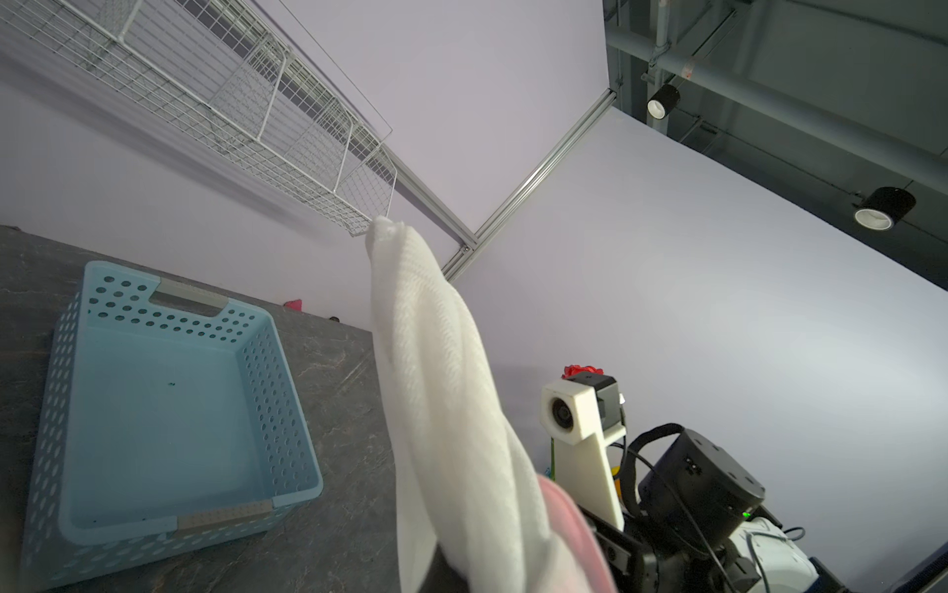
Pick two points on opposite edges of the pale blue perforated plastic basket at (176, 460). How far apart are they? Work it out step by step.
True size ≈ 29.9 cm
Edges: (98, 261), (176, 553)
Size in the image = √((176 - 98)² + (553 - 261)²) = 302 px
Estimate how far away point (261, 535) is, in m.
0.38
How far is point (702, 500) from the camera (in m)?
0.21
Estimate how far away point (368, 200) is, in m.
0.68
